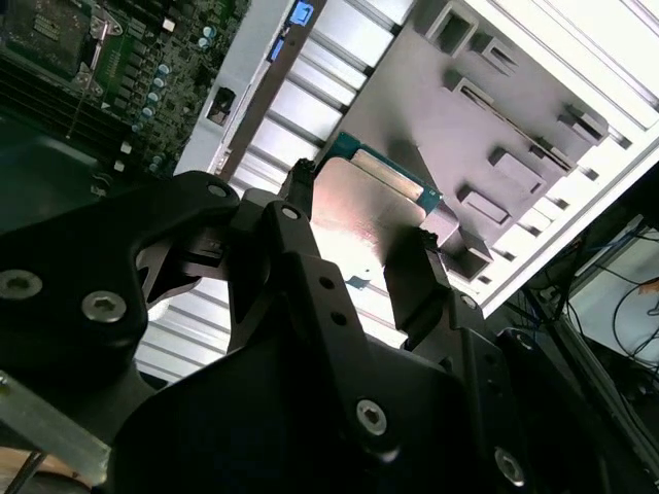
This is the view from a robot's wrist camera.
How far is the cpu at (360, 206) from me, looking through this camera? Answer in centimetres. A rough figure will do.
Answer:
Roughly 14 cm.
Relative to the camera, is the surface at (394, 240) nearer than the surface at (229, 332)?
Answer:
yep
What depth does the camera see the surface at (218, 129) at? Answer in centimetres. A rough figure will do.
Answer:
Somewhere near 22 cm.
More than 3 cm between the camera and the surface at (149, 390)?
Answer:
yep
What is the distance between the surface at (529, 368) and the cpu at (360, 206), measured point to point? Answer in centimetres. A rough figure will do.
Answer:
Somewhere around 7 cm.
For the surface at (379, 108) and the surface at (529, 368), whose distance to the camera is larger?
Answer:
The surface at (379, 108) is further away.
